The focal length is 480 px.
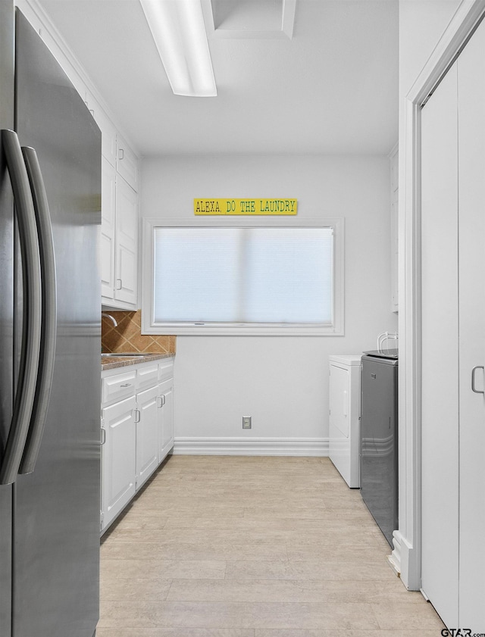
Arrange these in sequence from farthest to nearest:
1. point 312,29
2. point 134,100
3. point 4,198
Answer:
1. point 134,100
2. point 312,29
3. point 4,198

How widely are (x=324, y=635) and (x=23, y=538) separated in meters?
1.17

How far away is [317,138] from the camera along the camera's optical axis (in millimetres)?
3795

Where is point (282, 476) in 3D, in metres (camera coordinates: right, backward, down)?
(0.29, -3.47, 1.15)

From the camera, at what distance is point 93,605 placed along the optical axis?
1.29 m

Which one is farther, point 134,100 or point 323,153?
point 323,153

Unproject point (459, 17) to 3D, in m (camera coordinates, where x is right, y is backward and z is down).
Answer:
(0.67, -1.49, -0.93)

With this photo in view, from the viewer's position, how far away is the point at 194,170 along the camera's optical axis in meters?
4.20

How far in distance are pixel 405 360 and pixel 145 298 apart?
2.68m

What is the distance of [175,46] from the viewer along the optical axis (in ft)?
8.14

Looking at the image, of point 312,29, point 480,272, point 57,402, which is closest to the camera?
point 57,402

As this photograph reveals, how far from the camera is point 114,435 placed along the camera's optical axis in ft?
8.02

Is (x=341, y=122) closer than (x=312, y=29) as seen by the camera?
No

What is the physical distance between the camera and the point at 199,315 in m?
4.22

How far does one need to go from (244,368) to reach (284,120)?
6.60ft

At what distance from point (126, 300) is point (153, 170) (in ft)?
4.05

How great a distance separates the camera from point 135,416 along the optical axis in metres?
2.86

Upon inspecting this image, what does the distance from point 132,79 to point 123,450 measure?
2185mm

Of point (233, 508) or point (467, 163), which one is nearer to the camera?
point (467, 163)

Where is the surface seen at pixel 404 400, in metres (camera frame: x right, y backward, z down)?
(0.68, -2.01, 0.34)

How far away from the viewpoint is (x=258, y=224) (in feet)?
13.8

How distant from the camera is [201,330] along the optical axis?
4164 millimetres

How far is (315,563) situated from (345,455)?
1269 mm
